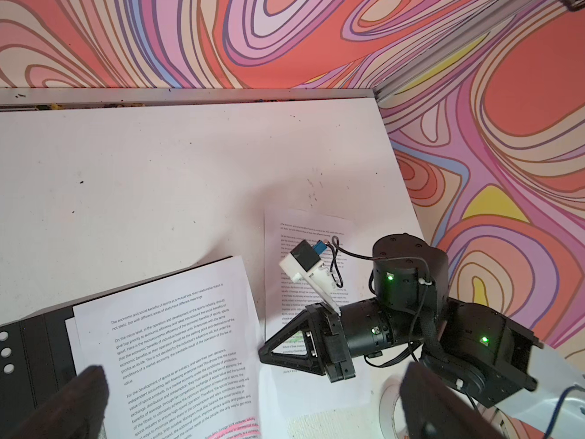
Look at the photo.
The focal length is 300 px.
distance from camera to the spot at pixel [247, 109] (cm) = 50.9
closer to camera (the spot at pixel [560, 118] vs the spot at pixel [142, 246]) = spot at pixel [142, 246]
the spot at pixel [27, 106] camera depth (cm) = 31.3
the spot at pixel [79, 234]/the spot at pixel [454, 407] farther from lens = spot at pixel [79, 234]
the spot at pixel [133, 398] z distance from camera (cm) = 31.3
the spot at pixel [142, 246] to the spot at pixel [79, 234] dist (cm) = 7.2
